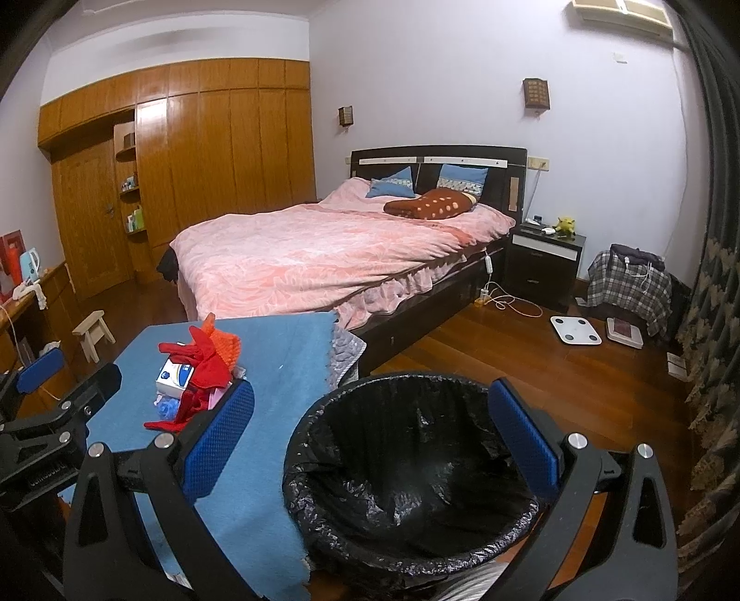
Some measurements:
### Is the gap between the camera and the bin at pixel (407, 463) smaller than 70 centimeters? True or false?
True.

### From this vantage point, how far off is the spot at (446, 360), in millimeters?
1260 millimeters.

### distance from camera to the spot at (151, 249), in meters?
2.401 meters.

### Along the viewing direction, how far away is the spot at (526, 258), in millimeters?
1608 millimeters.

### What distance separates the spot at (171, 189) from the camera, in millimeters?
2337 millimeters.

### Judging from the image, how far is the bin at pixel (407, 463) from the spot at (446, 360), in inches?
34.6 inches.

